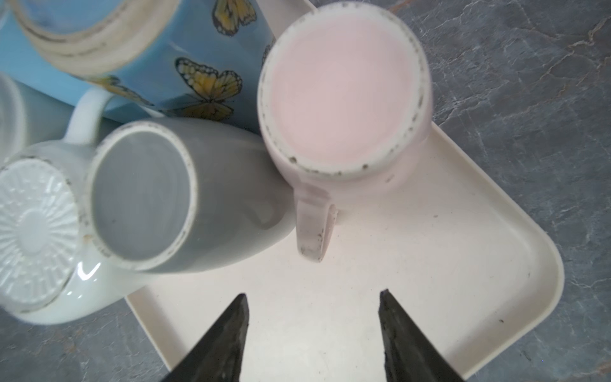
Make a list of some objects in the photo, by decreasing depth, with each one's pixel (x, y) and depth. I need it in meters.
1. white tray: [474, 272]; 0.146 m
2. blue butterfly mug: [204, 59]; 0.090 m
3. white mug: [163, 194]; 0.079 m
4. pink mug: [345, 100]; 0.067 m

